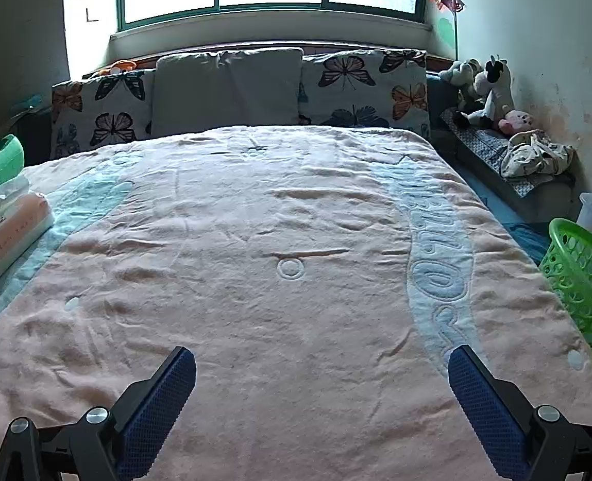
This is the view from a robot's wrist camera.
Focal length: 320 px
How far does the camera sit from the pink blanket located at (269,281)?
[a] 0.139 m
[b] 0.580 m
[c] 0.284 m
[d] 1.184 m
[c]
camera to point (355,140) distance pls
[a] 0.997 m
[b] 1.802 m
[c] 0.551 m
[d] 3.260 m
[c]
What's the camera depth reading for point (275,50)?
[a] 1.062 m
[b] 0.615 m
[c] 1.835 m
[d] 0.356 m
[a]
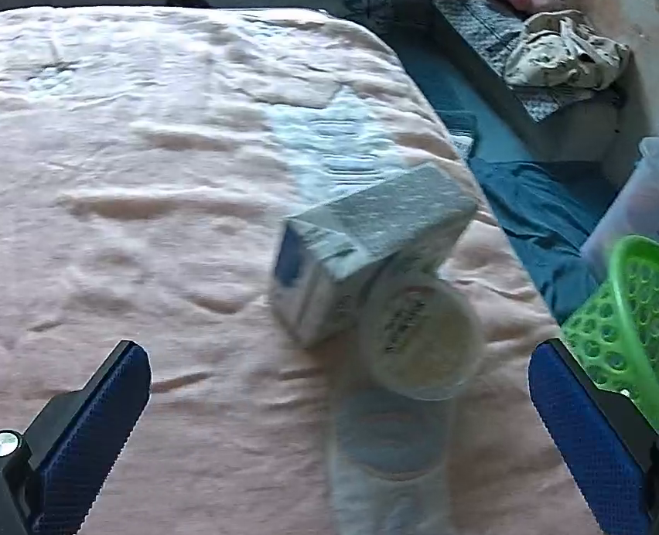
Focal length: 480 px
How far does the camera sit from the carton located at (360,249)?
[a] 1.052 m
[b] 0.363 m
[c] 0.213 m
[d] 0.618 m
[c]
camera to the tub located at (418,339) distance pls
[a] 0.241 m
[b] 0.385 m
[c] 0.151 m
[a]
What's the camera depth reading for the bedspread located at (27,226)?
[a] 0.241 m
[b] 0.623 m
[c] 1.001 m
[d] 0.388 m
[a]
